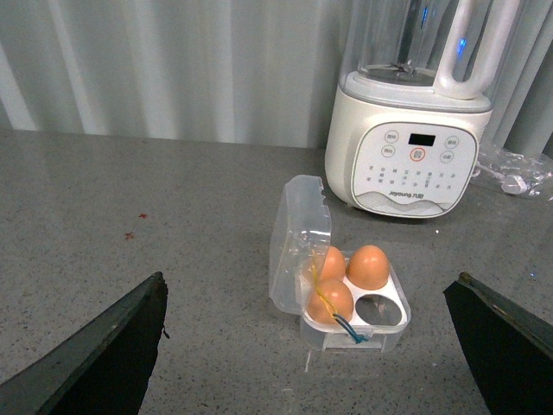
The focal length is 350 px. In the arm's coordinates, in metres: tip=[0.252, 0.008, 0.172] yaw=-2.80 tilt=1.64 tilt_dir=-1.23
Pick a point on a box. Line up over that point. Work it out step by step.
Box: pixel (380, 332)
Where the gripper would land: below the image
Offset right in the image ≈ 0.087 m
Offset up in the image ≈ 0.143 m
Image right, in the arm's axes = (cos(yaw), sin(yaw)) = (cos(-2.80), sin(-2.80)) = (-0.942, -0.335)
Image up, in the arm's axes = (-sin(yaw), cos(yaw)) = (0.335, -0.942)
Move = offset right * image right + offset up * image up = 0.087 * (-0.942, -0.335) + 0.143 * (0.335, -0.942) = (-0.034, -0.164) m
Target = tip + move = (0.252, 0.008) + (-0.034, -0.164) = (0.218, -0.156) m
Length of the move = sqrt((-0.034)^2 + (-0.164)^2) = 0.167 m
Already lined up (within 0.02 m)? 0.167 >= 0.02, so no
